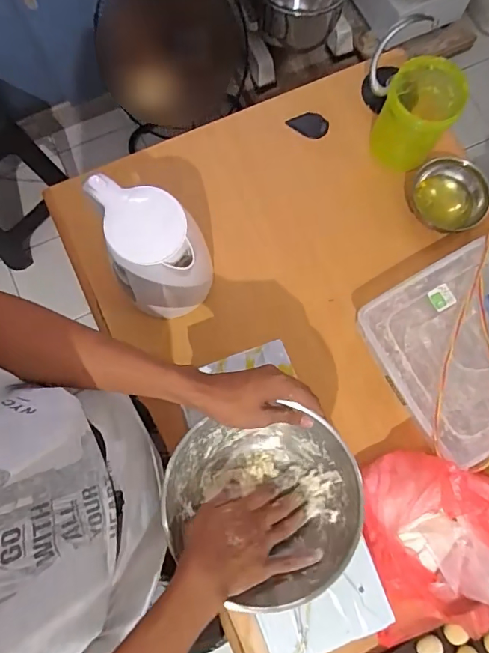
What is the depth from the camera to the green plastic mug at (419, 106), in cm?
76.8
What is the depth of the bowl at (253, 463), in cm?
53.9
